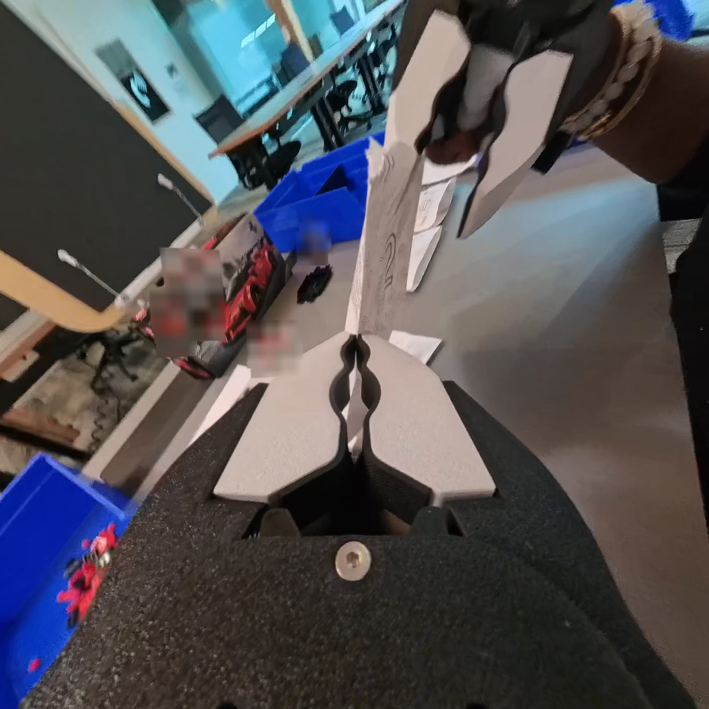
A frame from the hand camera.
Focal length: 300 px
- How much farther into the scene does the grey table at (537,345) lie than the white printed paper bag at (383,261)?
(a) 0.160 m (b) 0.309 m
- a
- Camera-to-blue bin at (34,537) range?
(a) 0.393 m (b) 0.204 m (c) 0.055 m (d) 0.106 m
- a
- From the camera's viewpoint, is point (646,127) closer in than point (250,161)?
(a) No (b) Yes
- b
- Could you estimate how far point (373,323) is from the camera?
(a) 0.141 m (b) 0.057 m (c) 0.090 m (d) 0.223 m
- a
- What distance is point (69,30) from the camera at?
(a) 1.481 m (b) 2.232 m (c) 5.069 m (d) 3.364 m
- d
